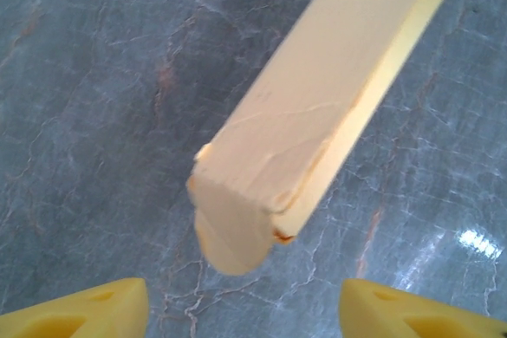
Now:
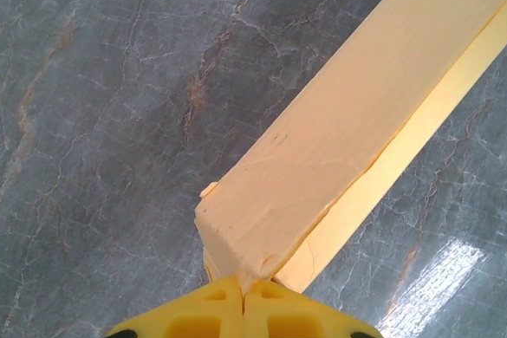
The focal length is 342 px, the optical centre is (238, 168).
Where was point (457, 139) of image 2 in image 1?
[410, 109]
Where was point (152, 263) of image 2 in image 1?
[128, 240]
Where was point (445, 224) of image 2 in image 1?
[404, 186]
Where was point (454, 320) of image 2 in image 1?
[418, 273]
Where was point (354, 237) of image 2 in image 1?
[323, 202]
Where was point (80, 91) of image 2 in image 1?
[48, 76]
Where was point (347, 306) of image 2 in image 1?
[319, 268]
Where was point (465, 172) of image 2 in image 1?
[419, 138]
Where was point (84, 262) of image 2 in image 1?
[58, 242]
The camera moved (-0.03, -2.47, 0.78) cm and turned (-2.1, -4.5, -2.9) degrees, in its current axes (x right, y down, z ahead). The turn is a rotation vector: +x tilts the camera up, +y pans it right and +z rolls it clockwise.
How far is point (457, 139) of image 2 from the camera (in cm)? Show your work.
In image 1: (410, 109)
Lens distortion: small
Corrected for the turn = (410, 109) rotated by (2.1, 4.5, 2.9) degrees = (450, 103)
Disparity in y = 103 - 139 = -36 px
Pixels from centre = 103 - 168 = -65 px
Depth = (focal length * move down - pixels from centre * move ahead) / disparity = (342 * (-2.47) - (-65) * 0.78) / (-36) = (-844.74 - (-50.7)) / (-36) = -794.04 / (-36) = 22.1 cm
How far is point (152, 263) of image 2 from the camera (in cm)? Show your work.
In image 1: (128, 240)
Lens distortion: small
Corrected for the turn = (128, 240) rotated by (2.1, 4.5, 2.9) degrees = (155, 221)
Disparity in y = 221 - 263 = -42 px
Pixels from centre = 221 - 168 = 53 px
Depth = (focal length * move down - pixels from centre * move ahead) / disparity = (342 * (-2.47) - 53 * 0.78) / (-42) = (-844.74 - 41.34) / (-42) = -886.08 / (-42) = 21.1 cm
